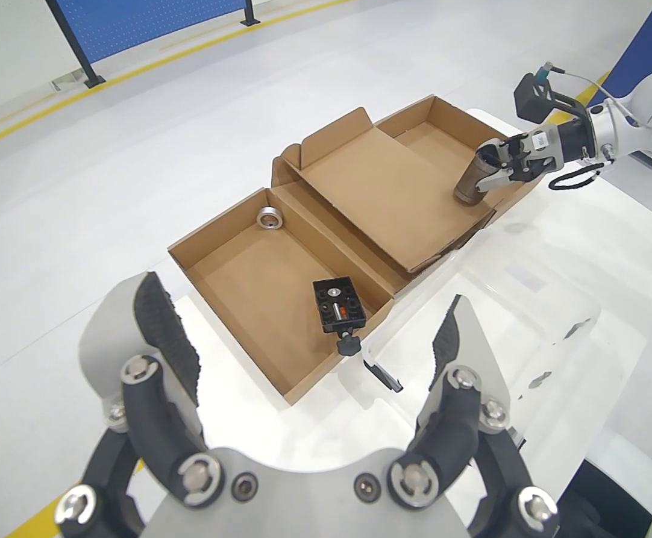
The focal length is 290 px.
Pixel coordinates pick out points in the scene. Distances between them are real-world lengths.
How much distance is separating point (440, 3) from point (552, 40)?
1072 millimetres

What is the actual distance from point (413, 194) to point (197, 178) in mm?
1298

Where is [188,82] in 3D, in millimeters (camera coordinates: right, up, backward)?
(-921, 1261, -1898)

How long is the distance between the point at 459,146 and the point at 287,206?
0.46m

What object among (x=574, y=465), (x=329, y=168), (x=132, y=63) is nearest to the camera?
(x=574, y=465)

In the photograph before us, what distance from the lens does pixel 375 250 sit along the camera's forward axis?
1.522 feet

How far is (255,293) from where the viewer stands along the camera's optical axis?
0.49 m

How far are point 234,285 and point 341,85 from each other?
190.8 cm

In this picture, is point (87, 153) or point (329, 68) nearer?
point (87, 153)

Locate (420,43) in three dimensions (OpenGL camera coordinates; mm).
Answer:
(738, 1756, -2290)

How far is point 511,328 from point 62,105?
2.70m

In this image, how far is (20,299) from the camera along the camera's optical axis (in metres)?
1.10

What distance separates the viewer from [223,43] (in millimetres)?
2171

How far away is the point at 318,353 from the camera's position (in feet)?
1.45

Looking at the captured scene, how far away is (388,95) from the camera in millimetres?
1899

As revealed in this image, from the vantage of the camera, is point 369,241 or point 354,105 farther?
point 354,105

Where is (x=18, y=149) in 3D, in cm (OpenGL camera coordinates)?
(-185.4, 73.3, -154.3)

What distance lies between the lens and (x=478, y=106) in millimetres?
1892

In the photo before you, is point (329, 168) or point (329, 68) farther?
point (329, 68)

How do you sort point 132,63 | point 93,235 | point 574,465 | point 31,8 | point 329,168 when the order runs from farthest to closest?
point 132,63, point 31,8, point 93,235, point 329,168, point 574,465

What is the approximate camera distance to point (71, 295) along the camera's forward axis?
1.13 m

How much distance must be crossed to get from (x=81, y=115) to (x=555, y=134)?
2.41 m

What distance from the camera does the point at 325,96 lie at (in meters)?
1.87
